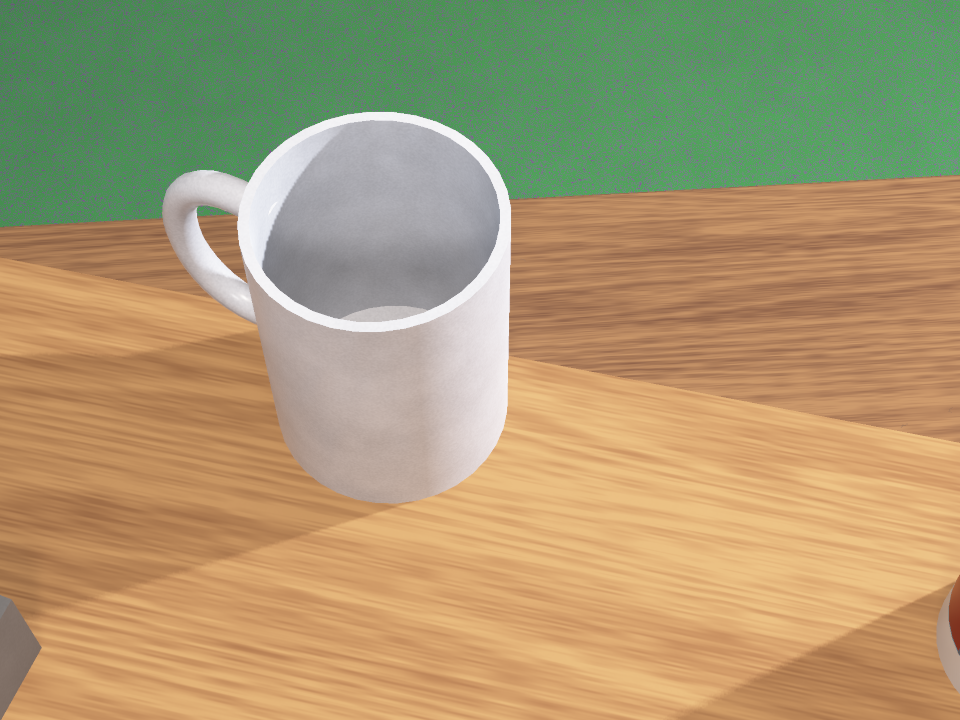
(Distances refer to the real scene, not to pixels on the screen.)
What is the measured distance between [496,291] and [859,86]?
49.08 inches

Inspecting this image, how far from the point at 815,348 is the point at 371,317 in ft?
0.470

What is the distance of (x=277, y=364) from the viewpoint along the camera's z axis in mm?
449

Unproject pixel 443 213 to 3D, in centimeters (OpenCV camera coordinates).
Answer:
(-1.1, -4.3, 47.4)

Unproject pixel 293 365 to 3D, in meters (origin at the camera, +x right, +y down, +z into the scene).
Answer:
(-0.051, 0.001, 0.438)

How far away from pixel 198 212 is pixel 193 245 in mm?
1051

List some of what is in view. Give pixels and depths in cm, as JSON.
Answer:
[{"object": "mug", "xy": [369, 258], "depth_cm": 50.0}]

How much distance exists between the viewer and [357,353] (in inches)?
16.46

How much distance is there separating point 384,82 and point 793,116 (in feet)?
1.318

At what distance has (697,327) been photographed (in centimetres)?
52.4

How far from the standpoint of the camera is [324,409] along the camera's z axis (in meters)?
0.449

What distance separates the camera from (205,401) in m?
0.510

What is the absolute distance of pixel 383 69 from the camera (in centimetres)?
160.6

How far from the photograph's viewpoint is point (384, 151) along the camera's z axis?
457 mm

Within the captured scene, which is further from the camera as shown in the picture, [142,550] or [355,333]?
[142,550]

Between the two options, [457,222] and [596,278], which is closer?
[457,222]

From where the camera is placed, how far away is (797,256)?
539mm

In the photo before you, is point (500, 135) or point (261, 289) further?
point (500, 135)
